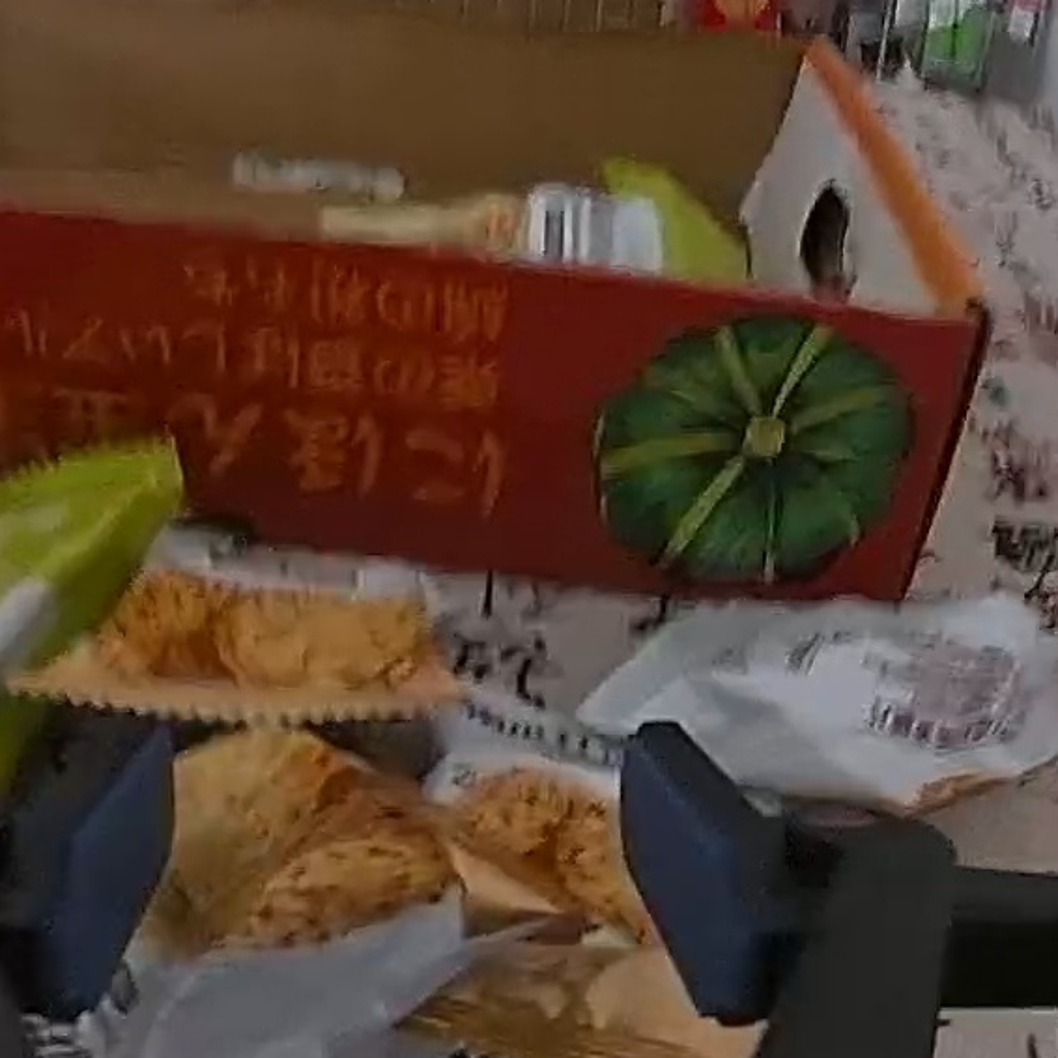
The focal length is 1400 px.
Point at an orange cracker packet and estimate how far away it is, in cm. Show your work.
Position in the image: (193, 647)
Opposite edges: (93, 633), (457, 679)
Apparent span = √((457 − 93)² + (679 − 633)²) = 367 px
True span ≈ 5.4 cm
Depth = focal length × true span ÷ apparent span = 1400 × 5.4 ÷ 367 = 20.6 cm
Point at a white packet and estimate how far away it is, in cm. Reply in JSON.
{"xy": [911, 707], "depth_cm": 20.2}
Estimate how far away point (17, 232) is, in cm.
24.5
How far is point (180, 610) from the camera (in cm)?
21.2
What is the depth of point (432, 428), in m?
0.255
